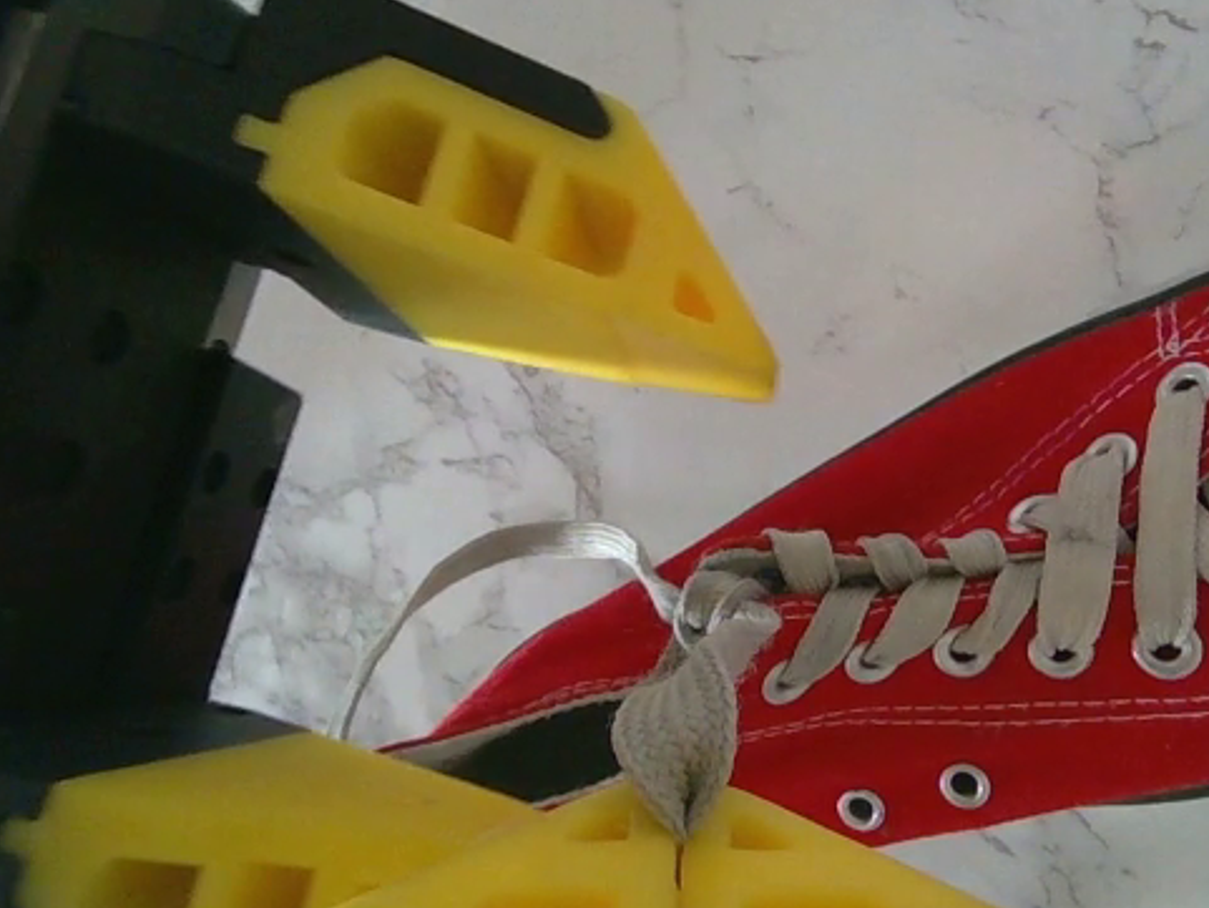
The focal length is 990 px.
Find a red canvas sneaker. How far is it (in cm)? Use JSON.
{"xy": [1167, 554], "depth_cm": 15.2}
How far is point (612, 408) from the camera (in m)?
0.27
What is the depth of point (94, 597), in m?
0.12
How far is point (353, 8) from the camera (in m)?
0.11
